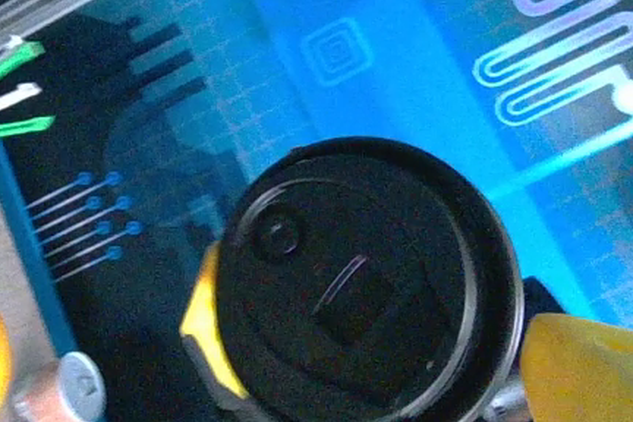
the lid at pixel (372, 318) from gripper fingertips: 6.6 centimeters
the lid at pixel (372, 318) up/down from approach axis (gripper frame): 3.9 centimeters down
